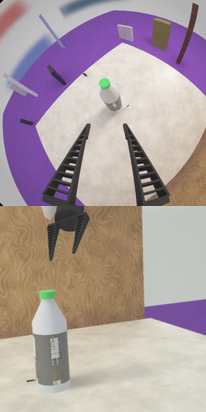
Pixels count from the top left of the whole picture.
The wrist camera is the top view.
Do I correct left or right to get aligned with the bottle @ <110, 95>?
right
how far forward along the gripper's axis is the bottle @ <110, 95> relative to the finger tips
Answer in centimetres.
Estimated 13.9 cm.
